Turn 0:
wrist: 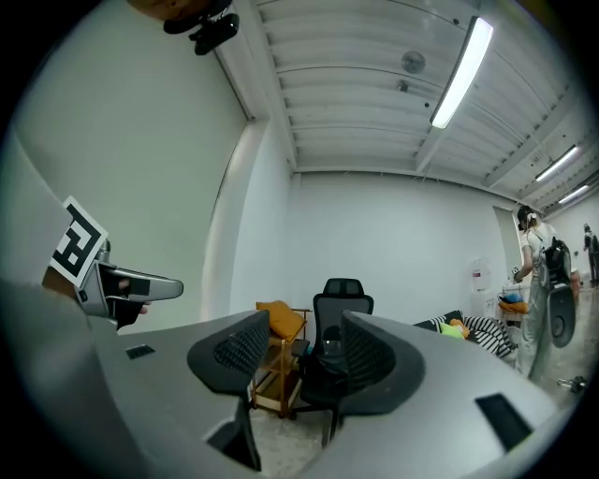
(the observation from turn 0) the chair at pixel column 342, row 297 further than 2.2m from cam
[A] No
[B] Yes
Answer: A
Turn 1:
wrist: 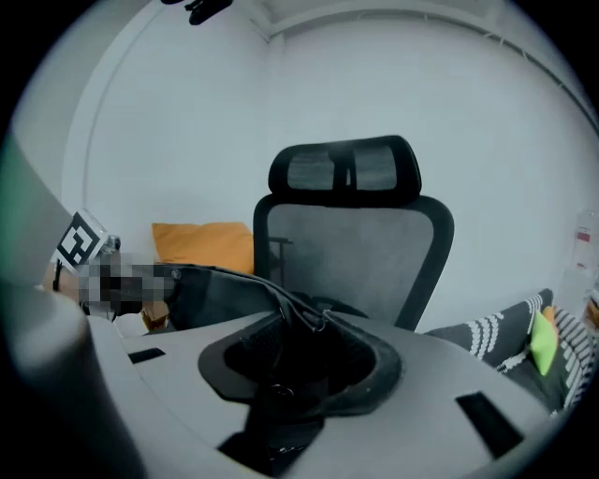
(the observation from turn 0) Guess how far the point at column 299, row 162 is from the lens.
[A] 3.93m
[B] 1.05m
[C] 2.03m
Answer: C
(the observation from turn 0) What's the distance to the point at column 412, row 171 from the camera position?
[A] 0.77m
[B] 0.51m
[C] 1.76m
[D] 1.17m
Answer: C
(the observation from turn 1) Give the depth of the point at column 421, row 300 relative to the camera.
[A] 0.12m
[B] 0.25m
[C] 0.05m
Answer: B
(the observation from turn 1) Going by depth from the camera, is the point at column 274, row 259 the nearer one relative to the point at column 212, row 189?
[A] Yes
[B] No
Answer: A
